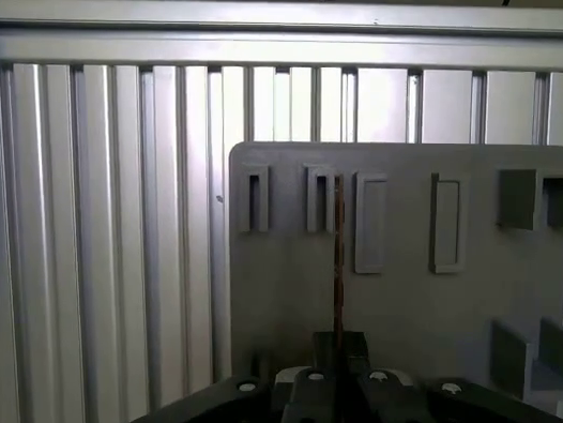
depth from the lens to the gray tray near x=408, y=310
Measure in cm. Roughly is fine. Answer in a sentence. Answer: Relative to the camera, the gray tray near x=408, y=310 sits at a depth of 25 cm.
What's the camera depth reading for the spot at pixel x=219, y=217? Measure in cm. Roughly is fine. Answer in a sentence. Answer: As far as I can tell, the spot at pixel x=219, y=217 is 26 cm from the camera.
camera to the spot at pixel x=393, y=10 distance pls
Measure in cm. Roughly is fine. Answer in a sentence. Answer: The estimated depth of the spot at pixel x=393, y=10 from the camera is 24 cm.
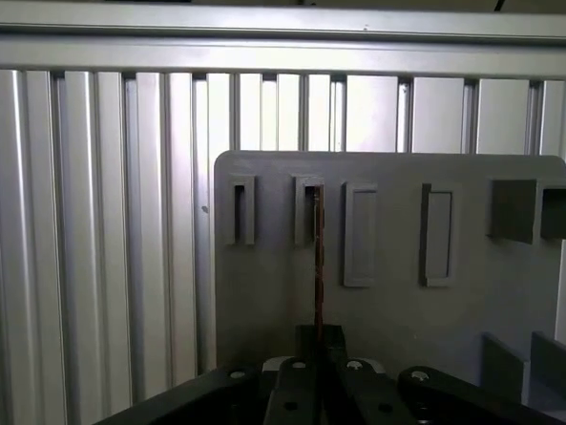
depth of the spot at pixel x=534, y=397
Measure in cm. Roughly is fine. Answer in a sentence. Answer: Relative to the camera, the spot at pixel x=534, y=397 sits at a depth of 20 cm.
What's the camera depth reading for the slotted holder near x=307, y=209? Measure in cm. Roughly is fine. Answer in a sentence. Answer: As far as I can tell, the slotted holder near x=307, y=209 is 21 cm from the camera.
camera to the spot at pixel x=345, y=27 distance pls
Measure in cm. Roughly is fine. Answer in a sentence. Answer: The estimated depth of the spot at pixel x=345, y=27 from the camera is 21 cm.
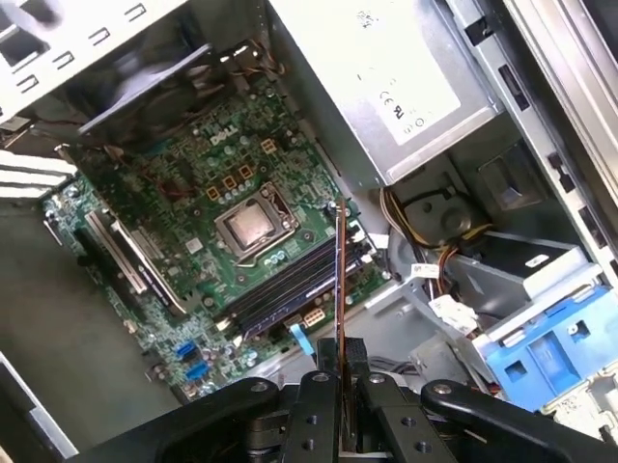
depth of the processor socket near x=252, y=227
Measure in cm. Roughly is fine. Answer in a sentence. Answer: Relative to the camera, the processor socket near x=252, y=227 sits at a depth of 36 cm.
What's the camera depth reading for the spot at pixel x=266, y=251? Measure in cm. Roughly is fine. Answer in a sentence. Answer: As far as I can tell, the spot at pixel x=266, y=251 is 36 cm from the camera.
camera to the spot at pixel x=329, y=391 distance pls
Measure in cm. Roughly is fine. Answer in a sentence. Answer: The estimated depth of the spot at pixel x=329, y=391 from the camera is 11 cm.
